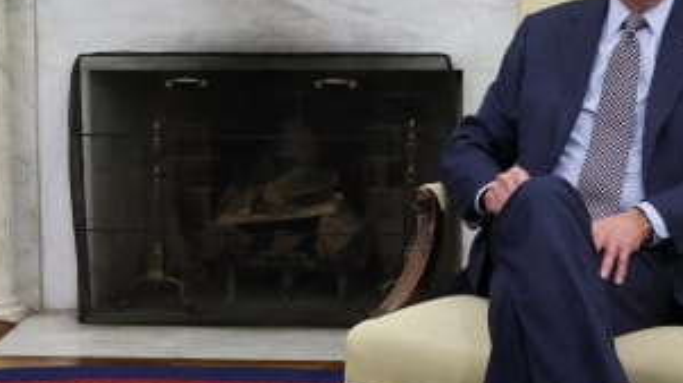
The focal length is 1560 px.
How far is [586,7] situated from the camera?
323 cm

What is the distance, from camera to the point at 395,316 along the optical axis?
2.96 m

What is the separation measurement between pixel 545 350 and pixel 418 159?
263cm

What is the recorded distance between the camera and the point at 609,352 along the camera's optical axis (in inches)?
103

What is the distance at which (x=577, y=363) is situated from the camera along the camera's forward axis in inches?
103

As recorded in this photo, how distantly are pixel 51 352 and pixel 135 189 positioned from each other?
2.41 ft

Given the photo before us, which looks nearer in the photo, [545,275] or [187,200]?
[545,275]

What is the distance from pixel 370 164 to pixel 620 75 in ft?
7.30

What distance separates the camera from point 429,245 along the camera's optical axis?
10.3ft

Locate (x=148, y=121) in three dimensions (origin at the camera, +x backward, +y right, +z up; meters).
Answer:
(-5.31, -0.66, 0.24)

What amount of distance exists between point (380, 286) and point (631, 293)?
96.3 inches

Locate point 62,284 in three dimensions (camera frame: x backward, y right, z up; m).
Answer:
(-5.43, -0.98, -0.33)

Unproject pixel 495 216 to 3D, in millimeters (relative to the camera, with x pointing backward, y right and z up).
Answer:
(-2930, 286, -47)

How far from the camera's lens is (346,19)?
17.2ft

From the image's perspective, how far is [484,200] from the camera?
2992mm

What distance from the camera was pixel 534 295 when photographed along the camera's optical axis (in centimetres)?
266

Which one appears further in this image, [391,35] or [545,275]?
[391,35]

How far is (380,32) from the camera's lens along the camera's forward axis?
17.3 feet

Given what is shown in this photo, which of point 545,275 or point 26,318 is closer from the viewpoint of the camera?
point 545,275

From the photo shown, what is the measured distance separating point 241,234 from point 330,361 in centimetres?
73

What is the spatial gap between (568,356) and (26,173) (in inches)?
124
